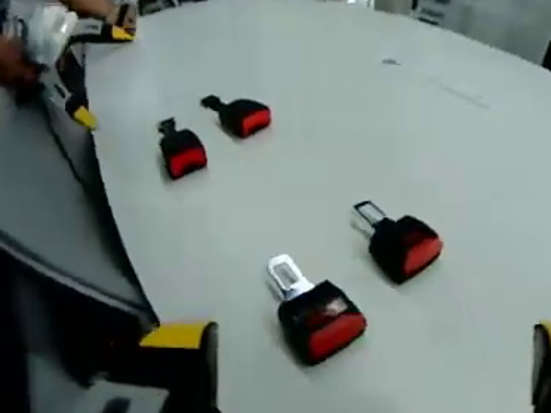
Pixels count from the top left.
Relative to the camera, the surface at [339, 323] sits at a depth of 191 mm.
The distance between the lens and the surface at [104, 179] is 366 mm.
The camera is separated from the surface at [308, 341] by 185 mm.
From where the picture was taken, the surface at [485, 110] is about 442 mm away.
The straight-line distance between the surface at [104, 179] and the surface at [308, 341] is 326 mm.
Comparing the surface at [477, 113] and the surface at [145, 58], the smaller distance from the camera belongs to the surface at [477, 113].
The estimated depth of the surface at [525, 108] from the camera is 451 mm.
